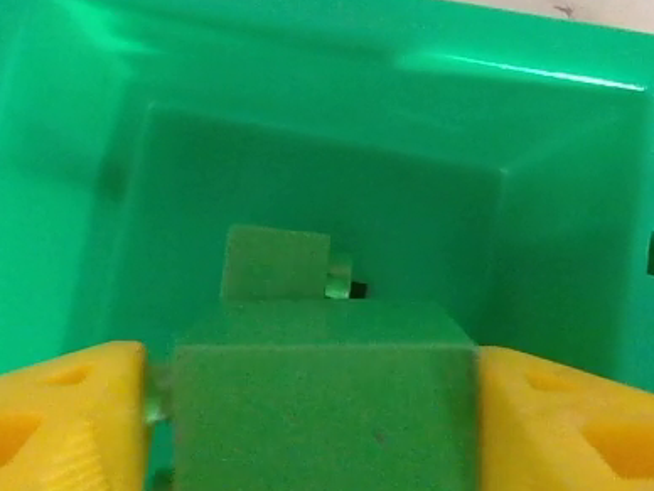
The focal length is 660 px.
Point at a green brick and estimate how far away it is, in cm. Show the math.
Pixel: (324, 414)
Opposite edges: (176, 442), (476, 442)
Size in the image = 476 − 176 = 300 px
Real size ≈ 3.7 cm
Depth = focal length × real size / size in the image = 660 × 3.7 / 300 = 8.1 cm
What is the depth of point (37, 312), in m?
0.136
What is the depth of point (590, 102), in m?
0.113
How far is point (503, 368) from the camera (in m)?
0.083
